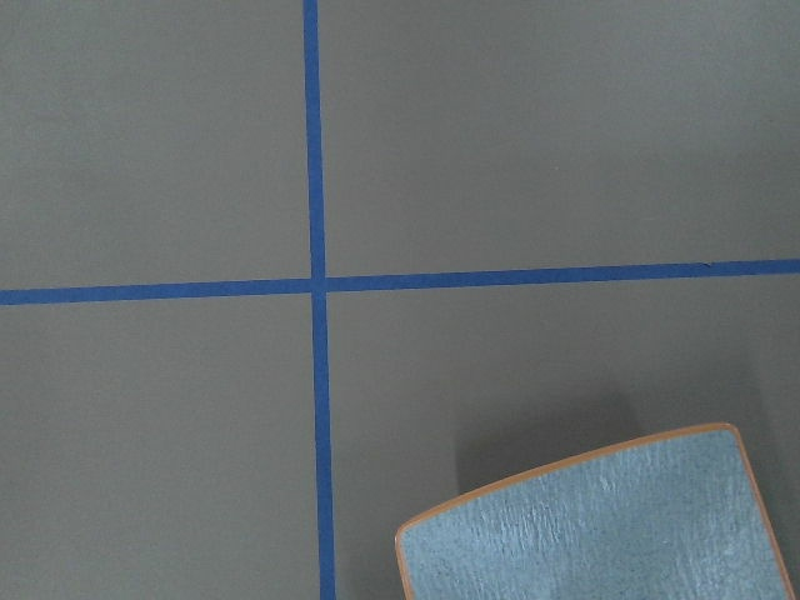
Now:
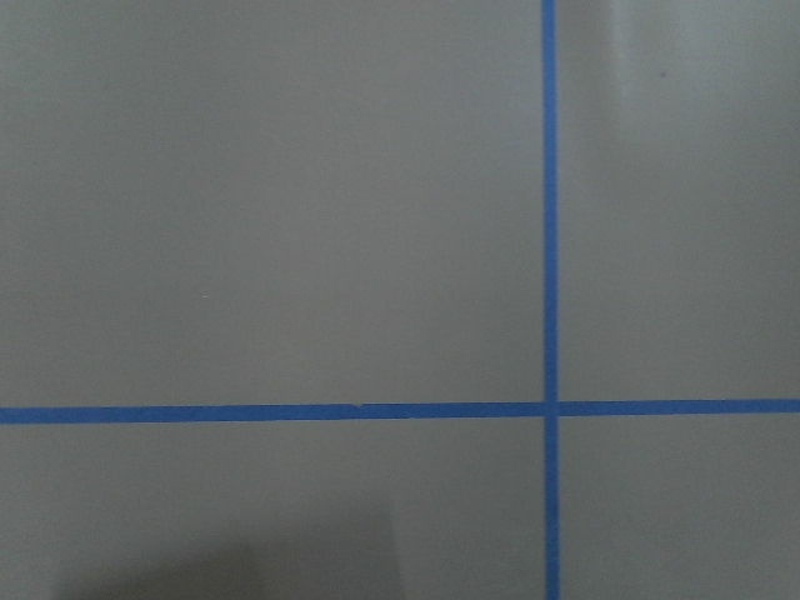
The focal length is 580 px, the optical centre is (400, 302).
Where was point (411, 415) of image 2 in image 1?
[760, 271]
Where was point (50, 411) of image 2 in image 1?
[432, 277]
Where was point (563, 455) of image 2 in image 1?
out of view
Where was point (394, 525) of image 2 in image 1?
[753, 375]
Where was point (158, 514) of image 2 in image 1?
[535, 367]
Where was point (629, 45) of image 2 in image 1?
out of view
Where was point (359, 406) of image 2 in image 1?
[710, 264]
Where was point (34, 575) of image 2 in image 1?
[432, 422]
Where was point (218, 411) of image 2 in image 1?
[580, 273]
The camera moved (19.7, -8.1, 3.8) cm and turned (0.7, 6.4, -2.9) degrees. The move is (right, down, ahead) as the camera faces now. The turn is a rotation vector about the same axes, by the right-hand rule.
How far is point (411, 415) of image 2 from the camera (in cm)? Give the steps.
Match in image 1: (760, 271)
Lens distortion: small
Corrected for the turn = (760, 271) rotated by (-0.7, -6.4, 2.9) degrees = (676, 295)
Disparity in x = 676 − 411 = 265 px
Pixels from centre = 676 − 400 = 276 px
Depth = (focal length × move right − pixels from centre × move ahead) ÷ disparity = (580 × 19.7 − 276 × 3.8) ÷ 265 = (11426 − 1048.8) ÷ 265 = 10377.2 ÷ 265 = 39.2 cm
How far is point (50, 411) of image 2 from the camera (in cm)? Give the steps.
Match in image 1: (432, 277)
Lens distortion: small
Corrected for the turn = (432, 277) rotated by (-0.7, -6.4, 2.9) degrees = (368, 284)
Disparity in x = 368 − 50 = 318 px
Pixels from centre = 368 − 400 = -32 px
Depth = (focal length × move right − pixels from centre × move ahead) ÷ disparity = (580 × 19.7 − (-32) × 3.8) ÷ 318 = (11426 − (-121.6)) ÷ 318 = 11547.6 ÷ 318 = 36.3 cm
